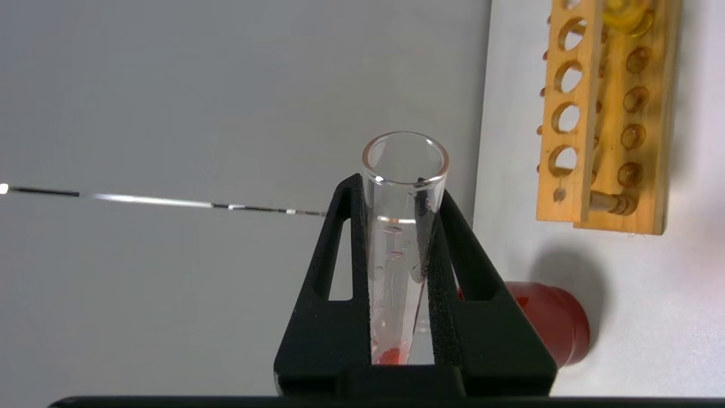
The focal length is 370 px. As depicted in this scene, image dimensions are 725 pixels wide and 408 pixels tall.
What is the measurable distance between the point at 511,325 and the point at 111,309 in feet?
1.268

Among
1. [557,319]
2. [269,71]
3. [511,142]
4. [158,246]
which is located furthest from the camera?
[511,142]

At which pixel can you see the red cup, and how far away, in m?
[549, 323], 0.291 m

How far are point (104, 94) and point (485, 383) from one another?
39.4cm

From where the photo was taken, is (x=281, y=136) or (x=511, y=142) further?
(x=511, y=142)

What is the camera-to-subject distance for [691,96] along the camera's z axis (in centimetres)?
25.6

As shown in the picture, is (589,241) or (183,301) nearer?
(589,241)

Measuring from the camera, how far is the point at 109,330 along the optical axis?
343 mm

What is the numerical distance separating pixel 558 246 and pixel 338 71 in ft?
0.957

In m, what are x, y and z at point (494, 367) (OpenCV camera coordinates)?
(0.024, 0.030, 0.065)

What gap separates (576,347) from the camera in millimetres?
300

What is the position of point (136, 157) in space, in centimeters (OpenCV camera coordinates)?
(-21.1, -4.2, 34.5)

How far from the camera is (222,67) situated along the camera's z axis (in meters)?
0.368

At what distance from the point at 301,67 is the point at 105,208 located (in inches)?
9.32

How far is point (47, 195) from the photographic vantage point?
1.055 ft

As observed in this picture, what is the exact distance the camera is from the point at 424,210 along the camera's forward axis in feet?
0.333

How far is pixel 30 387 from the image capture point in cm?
32.6

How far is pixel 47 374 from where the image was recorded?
32.9 centimetres

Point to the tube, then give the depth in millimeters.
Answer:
[396, 266], 113 millimeters
